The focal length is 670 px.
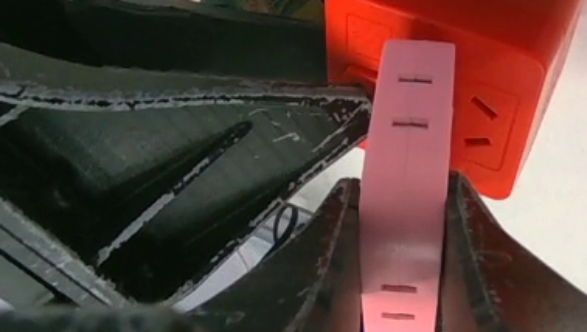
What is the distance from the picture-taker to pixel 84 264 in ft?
0.56

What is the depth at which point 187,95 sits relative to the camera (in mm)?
162

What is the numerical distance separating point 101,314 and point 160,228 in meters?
0.15

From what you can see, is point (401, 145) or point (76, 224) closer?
point (401, 145)

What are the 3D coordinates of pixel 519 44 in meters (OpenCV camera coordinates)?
(0.053, -0.029, 0.149)

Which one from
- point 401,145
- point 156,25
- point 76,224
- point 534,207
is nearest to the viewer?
point 401,145

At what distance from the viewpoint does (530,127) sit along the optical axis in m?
0.16

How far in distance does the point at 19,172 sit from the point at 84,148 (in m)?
0.01

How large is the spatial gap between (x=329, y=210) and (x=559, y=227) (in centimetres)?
22.0

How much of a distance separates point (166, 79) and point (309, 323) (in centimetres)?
10.0

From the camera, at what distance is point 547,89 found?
0.16 m

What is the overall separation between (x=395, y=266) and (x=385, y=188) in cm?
3.5

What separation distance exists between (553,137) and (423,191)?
17.1 cm

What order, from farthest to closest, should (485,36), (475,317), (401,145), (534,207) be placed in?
(534,207), (485,36), (401,145), (475,317)

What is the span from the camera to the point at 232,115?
16.9 centimetres

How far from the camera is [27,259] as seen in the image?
0.552ft

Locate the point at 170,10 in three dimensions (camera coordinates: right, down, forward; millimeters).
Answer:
(-35, -46, 198)

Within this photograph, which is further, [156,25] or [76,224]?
[156,25]

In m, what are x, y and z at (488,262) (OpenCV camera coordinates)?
(0.027, 0.014, 0.093)

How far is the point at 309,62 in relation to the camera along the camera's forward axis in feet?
0.68

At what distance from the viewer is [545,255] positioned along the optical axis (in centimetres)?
32.4

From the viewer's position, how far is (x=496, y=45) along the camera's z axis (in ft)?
0.49
